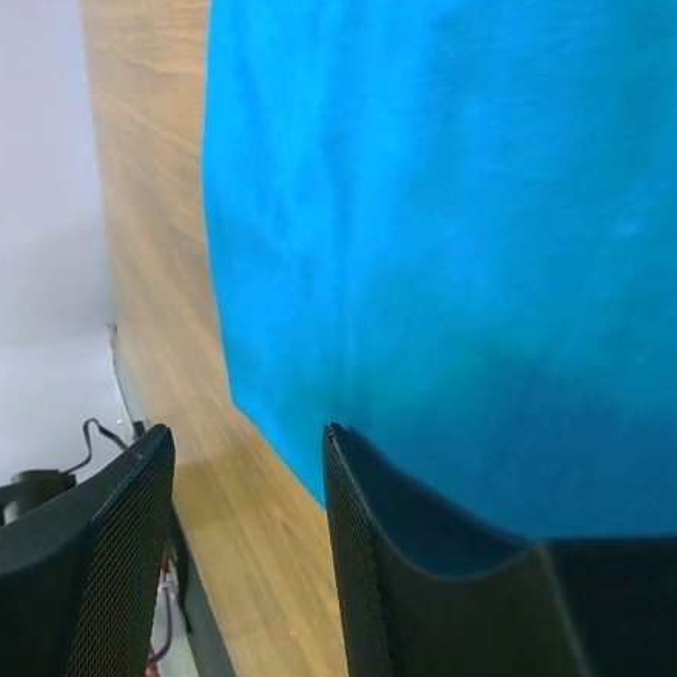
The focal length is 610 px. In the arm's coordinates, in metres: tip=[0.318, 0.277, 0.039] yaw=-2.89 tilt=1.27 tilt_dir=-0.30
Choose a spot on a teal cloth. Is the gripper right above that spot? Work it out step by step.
Teal cloth: at (483, 191)
Going straight down, the gripper lands at: (334, 420)
Offset right in the image: about 0.050 m
Offset up in the image: about 0.062 m
Image right, in the arm's axes = (cos(yaw), sin(yaw)) = (cos(-2.89), sin(-2.89)) = (-0.969, -0.249)
Image up, in the arm's axes = (-sin(yaw), cos(yaw)) = (0.249, -0.969)
Move = offset right * image right + offset up * image up = 0.050 * (-0.969, -0.249) + 0.062 * (0.249, -0.969) = (-0.033, -0.073) m
New position = tip + move = (0.318, 0.277) + (-0.033, -0.073) = (0.285, 0.204) m
Distance to move = sqrt((-0.033)^2 + (-0.073)^2) = 0.080 m
Lined up (within 0.02 m)? 0.080 >= 0.02, so no
